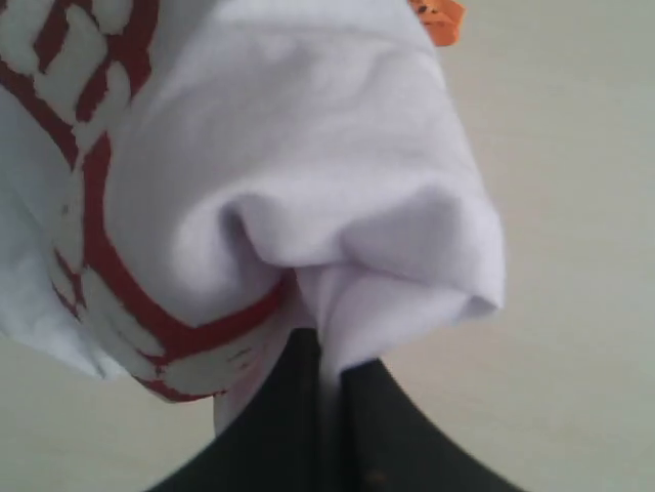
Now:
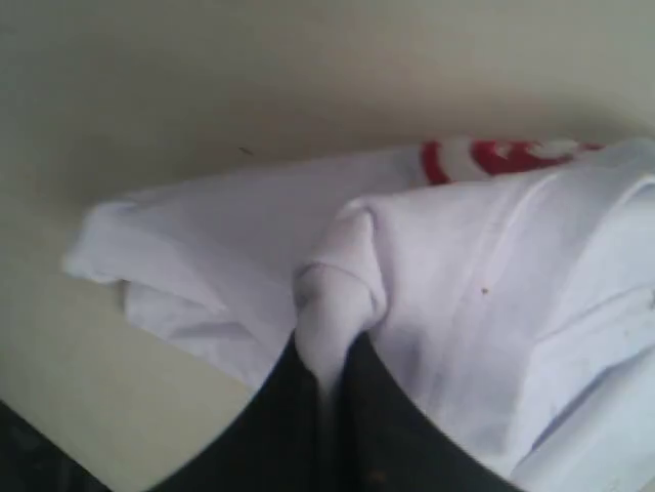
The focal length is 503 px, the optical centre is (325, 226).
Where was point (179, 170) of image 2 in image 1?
out of view
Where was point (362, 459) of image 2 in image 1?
on the gripper
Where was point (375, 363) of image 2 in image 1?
on the gripper
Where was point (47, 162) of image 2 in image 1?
out of view
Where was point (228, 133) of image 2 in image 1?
out of view
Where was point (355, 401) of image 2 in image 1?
on the gripper
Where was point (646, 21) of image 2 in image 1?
out of view
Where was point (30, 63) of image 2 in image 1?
out of view
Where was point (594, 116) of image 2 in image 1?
out of view
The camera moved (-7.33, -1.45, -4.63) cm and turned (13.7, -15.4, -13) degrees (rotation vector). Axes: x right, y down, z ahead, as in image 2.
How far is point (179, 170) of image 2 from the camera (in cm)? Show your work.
Match in image 1: out of view, so can't triangulate
Estimated depth ≈ 42.1 cm
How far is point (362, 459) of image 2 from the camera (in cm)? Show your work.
Match in image 1: it moves with the camera, so can't triangulate
Estimated depth ≈ 6.9 cm
